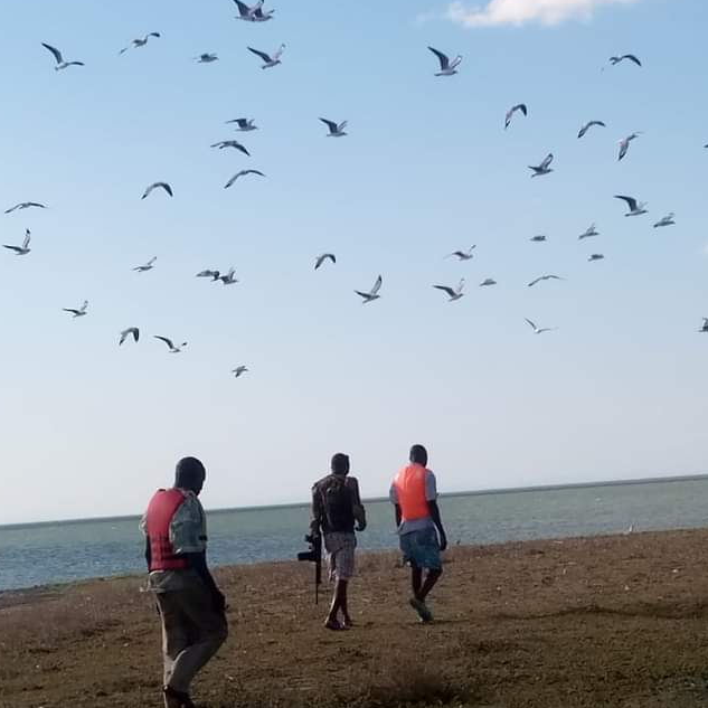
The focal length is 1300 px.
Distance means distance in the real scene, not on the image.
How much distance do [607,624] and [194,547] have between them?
20.3 ft

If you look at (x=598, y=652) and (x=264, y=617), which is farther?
(x=264, y=617)

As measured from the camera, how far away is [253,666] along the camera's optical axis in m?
13.1

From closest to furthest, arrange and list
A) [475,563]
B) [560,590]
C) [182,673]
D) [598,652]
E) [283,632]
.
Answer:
[182,673]
[598,652]
[283,632]
[560,590]
[475,563]

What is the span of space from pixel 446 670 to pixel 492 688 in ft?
2.05

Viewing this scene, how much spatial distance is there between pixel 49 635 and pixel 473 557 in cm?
1118

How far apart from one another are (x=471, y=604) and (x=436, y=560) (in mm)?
2363

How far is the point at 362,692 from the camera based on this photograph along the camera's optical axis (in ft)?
35.7

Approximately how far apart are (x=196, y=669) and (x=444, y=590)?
10.4 meters

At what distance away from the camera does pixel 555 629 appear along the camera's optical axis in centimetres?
1446

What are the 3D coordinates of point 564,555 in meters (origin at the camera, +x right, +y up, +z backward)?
(4.22, -4.04, -25.73)

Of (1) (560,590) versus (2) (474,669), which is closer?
(2) (474,669)

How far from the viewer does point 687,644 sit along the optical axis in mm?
13035

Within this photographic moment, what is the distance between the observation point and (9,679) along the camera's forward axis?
13.7 meters

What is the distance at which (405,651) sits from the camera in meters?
13.1

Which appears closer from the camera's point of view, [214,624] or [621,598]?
[214,624]

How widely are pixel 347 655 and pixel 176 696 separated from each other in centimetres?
303

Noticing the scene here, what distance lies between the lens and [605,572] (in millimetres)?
21668

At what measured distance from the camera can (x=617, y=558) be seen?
79.4ft

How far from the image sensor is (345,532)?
51.0 ft

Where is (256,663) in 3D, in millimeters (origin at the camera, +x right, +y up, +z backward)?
(-993, -3170, -13210)

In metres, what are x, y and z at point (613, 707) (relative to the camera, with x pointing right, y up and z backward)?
(2.13, -2.91, -10.50)

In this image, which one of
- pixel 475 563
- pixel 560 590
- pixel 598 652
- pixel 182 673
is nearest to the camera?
pixel 182 673
